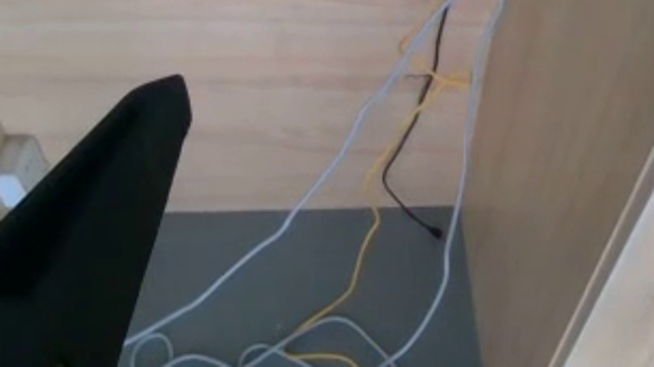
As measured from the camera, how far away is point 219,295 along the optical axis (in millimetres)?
1248

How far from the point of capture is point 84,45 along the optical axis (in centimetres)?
106.0

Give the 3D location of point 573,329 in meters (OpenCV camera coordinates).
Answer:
(0.240, 0.142, 0.682)

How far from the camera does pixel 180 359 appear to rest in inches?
46.76

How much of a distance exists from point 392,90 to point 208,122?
0.979 feet

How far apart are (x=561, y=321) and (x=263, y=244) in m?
0.669

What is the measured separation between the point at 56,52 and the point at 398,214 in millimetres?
618

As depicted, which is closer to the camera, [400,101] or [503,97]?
[503,97]

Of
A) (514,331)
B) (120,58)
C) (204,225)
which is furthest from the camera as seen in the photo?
(204,225)

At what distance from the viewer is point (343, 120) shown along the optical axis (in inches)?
45.48

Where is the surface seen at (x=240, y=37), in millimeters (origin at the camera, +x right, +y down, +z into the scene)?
(-120, -208, 1036)

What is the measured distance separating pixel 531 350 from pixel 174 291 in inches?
25.51

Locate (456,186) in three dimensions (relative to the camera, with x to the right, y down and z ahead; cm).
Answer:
(23.4, 0.8, 126.9)

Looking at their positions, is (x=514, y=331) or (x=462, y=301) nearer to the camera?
(x=514, y=331)

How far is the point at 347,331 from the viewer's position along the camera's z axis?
118.9 cm

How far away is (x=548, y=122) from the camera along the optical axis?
737 mm

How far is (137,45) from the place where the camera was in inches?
41.55

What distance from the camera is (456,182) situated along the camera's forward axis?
125.9 cm

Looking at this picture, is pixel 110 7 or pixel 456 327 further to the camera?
pixel 456 327

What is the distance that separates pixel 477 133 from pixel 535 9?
0.363 meters

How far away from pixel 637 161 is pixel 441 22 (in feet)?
1.717

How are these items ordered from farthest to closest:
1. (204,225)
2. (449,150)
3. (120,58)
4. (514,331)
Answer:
(204,225)
(449,150)
(120,58)
(514,331)

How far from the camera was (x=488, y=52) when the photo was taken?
102.1cm
